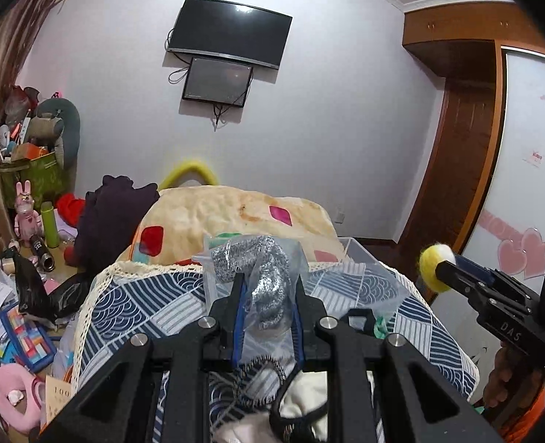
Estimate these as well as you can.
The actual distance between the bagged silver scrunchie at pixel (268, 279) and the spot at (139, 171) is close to 156 centimeters.
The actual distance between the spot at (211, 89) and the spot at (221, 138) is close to 35 centimeters.
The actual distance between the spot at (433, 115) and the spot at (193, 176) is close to 240 centimeters.
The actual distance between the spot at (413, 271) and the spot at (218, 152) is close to 204 centimeters.
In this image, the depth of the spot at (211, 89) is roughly 116 centimeters.
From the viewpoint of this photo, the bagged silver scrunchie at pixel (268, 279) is 11 centimeters away.
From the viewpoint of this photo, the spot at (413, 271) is 187 centimeters away.
